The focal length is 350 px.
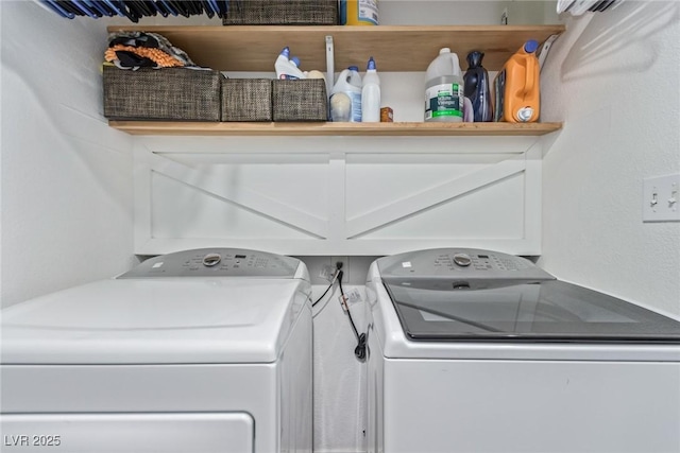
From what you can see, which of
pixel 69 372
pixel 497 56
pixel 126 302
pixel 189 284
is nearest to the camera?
pixel 69 372

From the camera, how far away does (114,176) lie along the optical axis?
5.08 feet

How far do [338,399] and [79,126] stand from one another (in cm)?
168

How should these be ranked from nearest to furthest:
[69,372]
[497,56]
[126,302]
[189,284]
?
[69,372]
[126,302]
[189,284]
[497,56]

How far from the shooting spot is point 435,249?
155 centimetres

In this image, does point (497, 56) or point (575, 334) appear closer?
point (575, 334)

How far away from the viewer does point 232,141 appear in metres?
1.69

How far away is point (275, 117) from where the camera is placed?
4.73 feet

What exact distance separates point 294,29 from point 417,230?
105cm

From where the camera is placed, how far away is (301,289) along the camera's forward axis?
1259 millimetres

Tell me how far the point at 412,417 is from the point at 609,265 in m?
0.97

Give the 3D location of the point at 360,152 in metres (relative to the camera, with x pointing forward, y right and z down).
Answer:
(1.69, 0.10, -0.36)

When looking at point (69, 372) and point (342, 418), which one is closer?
point (69, 372)

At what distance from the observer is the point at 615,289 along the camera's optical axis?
3.89ft

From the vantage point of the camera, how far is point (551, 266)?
62.8 inches

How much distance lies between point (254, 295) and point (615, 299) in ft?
3.66

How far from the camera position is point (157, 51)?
4.66ft

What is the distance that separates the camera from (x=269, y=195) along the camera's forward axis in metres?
1.71

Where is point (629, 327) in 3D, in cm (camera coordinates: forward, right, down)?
(81, 68, 24)

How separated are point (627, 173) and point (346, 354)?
4.55ft

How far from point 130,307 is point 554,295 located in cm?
127

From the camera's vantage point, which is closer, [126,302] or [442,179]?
[126,302]

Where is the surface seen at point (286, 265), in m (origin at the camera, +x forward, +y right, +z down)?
(1.48, -0.23, 0.17)
